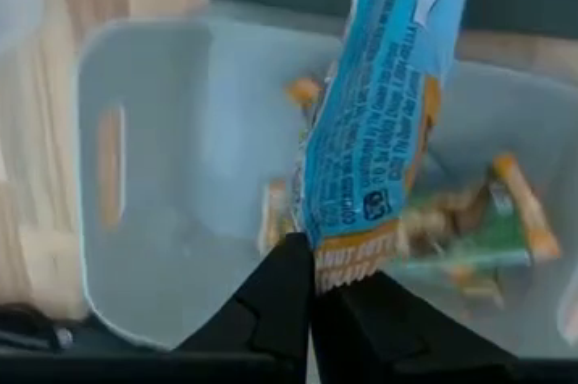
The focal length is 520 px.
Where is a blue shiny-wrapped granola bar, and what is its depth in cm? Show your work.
Position in the image: (381, 113)
Endpoints: (338, 66), (440, 97)
Apparent size = sqrt((440 - 338)**2 + (97 - 66)**2) = 107 px
Actual size ~ 1.9 cm
Distance = focal length * actual size / apparent size = 520 * 1.9 / 107 = 9.2 cm
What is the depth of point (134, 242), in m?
0.27
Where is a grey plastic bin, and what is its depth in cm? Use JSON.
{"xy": [149, 178], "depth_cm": 28.9}
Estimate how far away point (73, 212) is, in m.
0.32
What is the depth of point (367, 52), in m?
0.09
